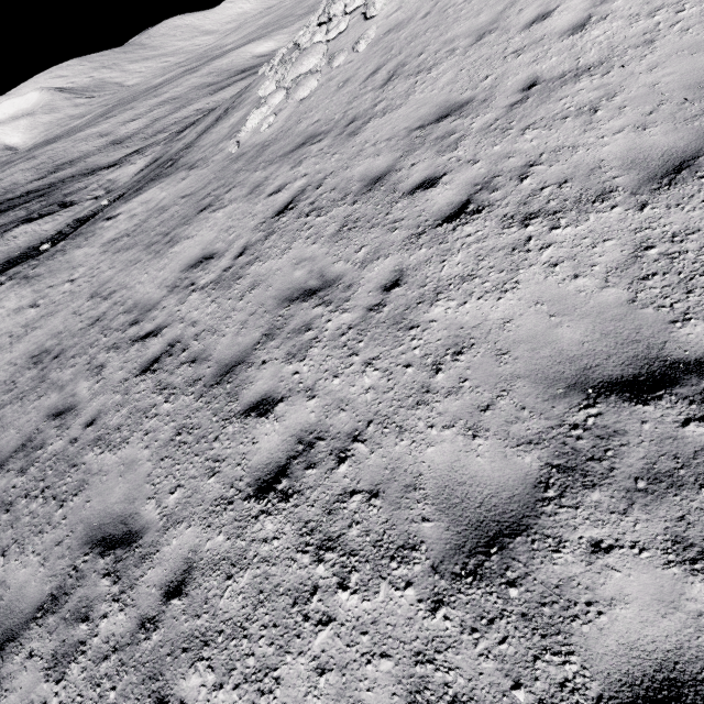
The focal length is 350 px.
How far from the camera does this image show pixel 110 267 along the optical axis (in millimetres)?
11531

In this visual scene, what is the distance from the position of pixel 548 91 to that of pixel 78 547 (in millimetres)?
9223

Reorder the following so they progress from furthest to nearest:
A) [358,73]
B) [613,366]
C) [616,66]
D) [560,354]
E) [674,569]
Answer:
[358,73] → [616,66] → [560,354] → [613,366] → [674,569]

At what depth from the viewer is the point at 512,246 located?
405 cm

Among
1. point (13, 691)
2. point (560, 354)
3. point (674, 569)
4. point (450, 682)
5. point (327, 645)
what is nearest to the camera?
point (674, 569)

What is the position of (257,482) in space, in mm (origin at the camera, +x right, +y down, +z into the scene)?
(-1036, 1436, 3879)

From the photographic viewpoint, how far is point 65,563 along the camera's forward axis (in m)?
4.55

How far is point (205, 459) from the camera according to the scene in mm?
4453

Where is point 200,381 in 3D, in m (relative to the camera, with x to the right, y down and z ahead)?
(-2.36, 0.46, 5.50)

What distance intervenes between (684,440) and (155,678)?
474 cm

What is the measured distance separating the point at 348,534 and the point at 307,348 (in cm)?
241

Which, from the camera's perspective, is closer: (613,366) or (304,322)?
(613,366)

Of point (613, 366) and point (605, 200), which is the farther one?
point (605, 200)

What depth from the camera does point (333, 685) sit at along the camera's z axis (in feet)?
8.37

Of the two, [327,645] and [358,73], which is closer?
[327,645]

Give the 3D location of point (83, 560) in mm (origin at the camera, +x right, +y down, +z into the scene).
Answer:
(-3388, 2626, 4434)

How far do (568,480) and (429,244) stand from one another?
127 inches

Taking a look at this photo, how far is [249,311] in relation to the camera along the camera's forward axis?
599 centimetres

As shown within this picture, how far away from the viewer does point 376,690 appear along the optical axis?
2428 mm

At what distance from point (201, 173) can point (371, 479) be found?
1391cm

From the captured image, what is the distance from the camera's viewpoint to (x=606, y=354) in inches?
117

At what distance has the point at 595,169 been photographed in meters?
4.09

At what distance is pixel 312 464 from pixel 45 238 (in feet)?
91.3
